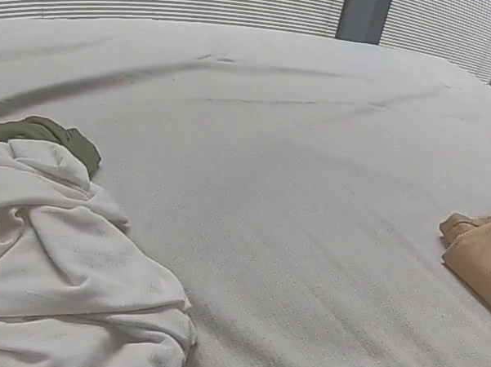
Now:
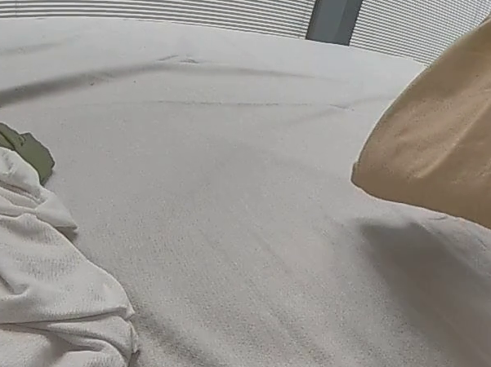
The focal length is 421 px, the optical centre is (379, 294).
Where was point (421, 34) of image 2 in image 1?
[450, 34]
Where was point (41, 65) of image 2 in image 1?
[79, 64]
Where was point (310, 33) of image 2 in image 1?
[340, 33]
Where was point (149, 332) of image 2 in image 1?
[206, 325]
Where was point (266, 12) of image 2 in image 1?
[293, 11]
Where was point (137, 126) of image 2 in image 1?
[180, 124]
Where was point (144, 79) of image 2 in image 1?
[183, 78]
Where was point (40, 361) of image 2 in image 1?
[100, 353]
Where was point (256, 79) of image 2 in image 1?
[292, 78]
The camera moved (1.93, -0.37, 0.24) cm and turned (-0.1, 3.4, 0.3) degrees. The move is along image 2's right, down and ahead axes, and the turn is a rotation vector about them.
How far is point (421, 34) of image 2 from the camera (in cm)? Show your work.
Match in image 1: (450, 34)
Lens distortion: too large to triangulate
Depth ≈ 150.9 cm
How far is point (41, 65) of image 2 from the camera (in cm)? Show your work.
Match in image 1: (79, 64)
Lens distortion: too large to triangulate
Depth ≈ 44.6 cm
